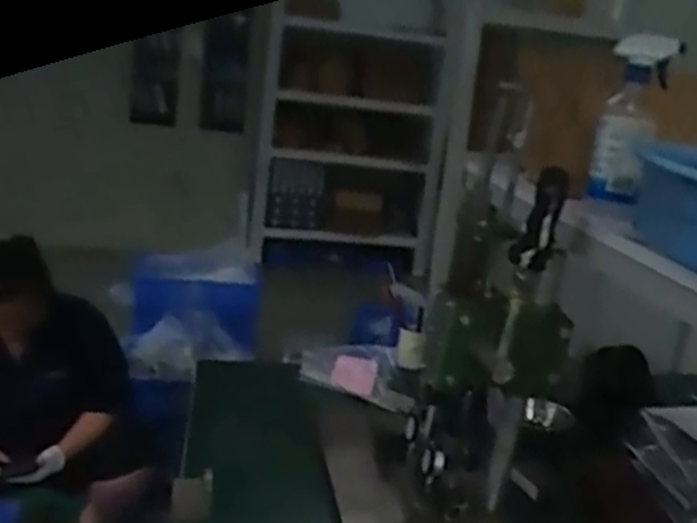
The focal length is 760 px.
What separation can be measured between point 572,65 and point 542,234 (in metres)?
0.222

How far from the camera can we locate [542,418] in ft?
4.320

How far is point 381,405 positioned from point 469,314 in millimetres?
372

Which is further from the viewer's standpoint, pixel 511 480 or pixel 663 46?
pixel 511 480

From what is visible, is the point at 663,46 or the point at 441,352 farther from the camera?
the point at 441,352

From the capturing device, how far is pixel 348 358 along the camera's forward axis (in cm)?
131.7

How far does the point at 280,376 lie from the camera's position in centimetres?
134.4

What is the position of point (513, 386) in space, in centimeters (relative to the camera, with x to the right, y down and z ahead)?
(22.3, 16.9, 101.1)

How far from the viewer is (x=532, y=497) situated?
43.68 inches

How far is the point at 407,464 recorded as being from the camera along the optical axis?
1.056 meters

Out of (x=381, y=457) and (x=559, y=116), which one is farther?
(x=381, y=457)

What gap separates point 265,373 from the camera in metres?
1.368

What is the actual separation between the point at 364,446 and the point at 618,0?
0.826 m

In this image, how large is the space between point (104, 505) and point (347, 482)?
79.8cm

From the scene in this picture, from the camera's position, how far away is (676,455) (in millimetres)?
1103

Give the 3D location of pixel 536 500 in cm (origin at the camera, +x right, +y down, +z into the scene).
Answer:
(27.7, 35.2, 110.4)

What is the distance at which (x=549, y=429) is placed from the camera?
4.105 feet

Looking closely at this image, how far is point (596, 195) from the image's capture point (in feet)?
2.841

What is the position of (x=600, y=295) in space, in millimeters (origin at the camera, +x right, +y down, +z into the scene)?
(452, 60, 1334)

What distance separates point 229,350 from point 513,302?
115.3cm

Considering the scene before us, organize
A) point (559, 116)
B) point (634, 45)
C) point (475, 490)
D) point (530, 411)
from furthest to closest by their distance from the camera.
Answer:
point (530, 411)
point (475, 490)
point (559, 116)
point (634, 45)

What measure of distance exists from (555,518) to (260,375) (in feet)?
1.798

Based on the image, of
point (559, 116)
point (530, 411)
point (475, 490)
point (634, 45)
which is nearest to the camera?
point (634, 45)
